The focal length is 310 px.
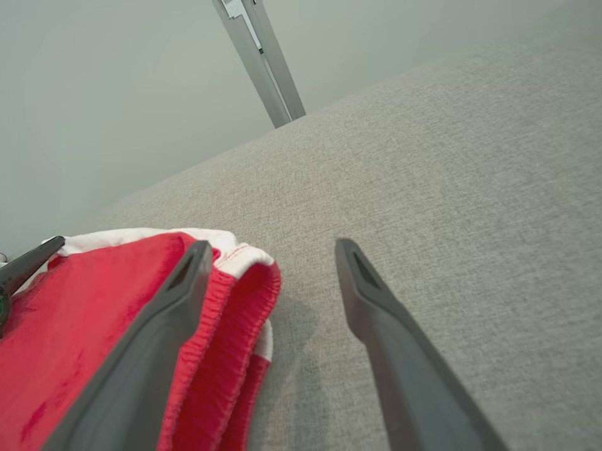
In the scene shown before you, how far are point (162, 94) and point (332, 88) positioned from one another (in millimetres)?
347

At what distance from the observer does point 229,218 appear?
9.84 inches

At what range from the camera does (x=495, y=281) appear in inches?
5.71

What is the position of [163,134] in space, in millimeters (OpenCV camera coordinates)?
(-306, -203, 655)

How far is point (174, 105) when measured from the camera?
2.020 ft

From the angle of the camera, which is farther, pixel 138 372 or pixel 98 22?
pixel 98 22

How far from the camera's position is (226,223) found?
24.6 cm

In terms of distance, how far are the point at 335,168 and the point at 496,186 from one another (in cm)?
10.5

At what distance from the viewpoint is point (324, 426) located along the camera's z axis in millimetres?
127

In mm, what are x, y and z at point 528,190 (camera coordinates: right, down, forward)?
(116, -18, 171)

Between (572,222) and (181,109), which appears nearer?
(572,222)

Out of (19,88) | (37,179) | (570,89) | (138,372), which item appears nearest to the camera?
(138,372)

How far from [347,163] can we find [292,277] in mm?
107

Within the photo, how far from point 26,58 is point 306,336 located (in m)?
0.76

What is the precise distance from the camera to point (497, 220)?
16.5 centimetres

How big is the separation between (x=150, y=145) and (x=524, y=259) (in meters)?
0.71

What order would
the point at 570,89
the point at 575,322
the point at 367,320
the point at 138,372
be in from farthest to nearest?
the point at 570,89, the point at 575,322, the point at 367,320, the point at 138,372

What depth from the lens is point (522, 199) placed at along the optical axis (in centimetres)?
16.8

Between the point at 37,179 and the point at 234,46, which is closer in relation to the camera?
the point at 234,46

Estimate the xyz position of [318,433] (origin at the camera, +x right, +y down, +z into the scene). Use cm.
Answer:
(0.7, 8.5, 12.6)

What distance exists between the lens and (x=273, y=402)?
5.50 inches

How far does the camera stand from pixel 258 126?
0.66 meters

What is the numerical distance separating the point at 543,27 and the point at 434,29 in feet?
1.06
